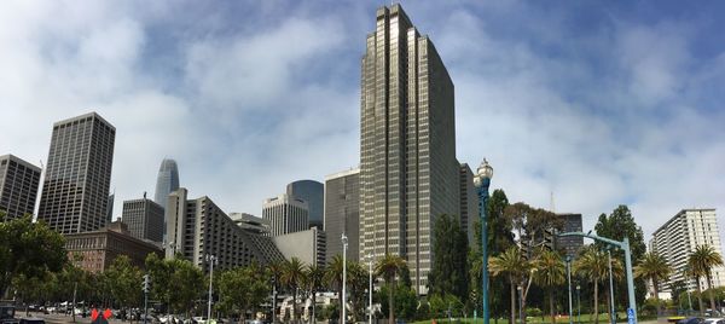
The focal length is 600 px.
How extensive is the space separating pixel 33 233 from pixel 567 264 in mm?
63767

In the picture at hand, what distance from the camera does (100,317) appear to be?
2131 centimetres

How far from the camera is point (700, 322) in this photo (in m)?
57.8

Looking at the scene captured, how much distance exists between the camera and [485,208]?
77.4 ft

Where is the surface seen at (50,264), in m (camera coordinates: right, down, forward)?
(-32.49, 10.62, 62.16)

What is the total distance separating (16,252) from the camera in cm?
5944

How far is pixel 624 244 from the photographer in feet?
84.3

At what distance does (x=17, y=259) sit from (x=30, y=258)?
116cm

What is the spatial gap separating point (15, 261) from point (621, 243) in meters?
57.5

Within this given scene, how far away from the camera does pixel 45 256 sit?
61312mm

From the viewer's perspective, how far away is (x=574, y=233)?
2761 cm

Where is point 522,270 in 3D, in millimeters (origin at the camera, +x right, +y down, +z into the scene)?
(21132, 14274, 78875)

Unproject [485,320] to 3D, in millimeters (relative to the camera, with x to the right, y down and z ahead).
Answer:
(4544, 5887, 22141)

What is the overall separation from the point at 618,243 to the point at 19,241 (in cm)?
5580

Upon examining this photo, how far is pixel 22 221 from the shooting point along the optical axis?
60031 mm

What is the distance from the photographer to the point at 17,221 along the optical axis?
59.4 meters
